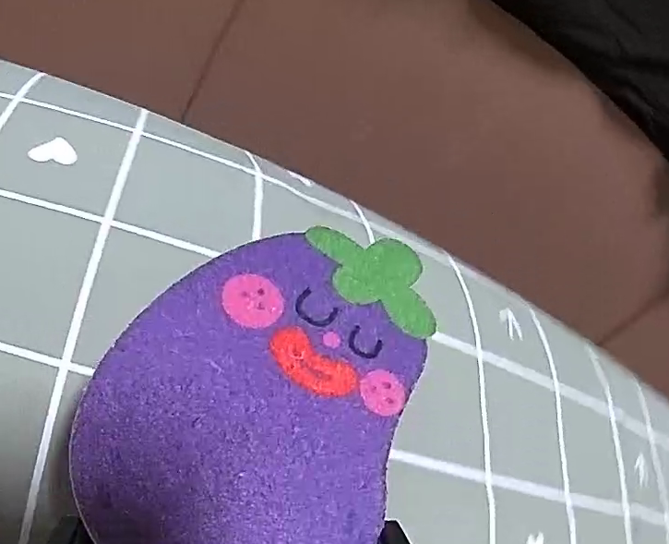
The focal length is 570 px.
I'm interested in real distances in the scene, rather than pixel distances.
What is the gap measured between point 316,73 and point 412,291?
313mm

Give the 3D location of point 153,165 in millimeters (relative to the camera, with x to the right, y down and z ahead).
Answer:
(-60, -38, 185)

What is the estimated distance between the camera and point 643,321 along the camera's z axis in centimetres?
49.4

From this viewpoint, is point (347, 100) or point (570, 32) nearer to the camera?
point (570, 32)

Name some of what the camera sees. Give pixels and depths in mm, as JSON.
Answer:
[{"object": "eggplant sponge", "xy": [254, 431], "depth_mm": 108}]

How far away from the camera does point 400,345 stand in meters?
0.135

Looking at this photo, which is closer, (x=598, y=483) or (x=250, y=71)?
(x=598, y=483)

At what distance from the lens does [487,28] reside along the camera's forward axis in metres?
0.373

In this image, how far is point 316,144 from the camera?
17.93 inches

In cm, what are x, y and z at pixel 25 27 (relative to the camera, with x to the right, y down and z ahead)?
(-25.1, -22.7, 41.0)

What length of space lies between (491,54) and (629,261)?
0.217m

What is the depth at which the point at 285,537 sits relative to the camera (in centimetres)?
9.8

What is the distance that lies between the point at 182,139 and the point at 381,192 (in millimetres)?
284

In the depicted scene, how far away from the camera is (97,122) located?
0.186 m

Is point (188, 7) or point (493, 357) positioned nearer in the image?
point (493, 357)

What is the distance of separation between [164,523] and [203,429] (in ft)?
0.066

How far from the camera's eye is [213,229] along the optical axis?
0.594 feet

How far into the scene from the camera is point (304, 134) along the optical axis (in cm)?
45.1
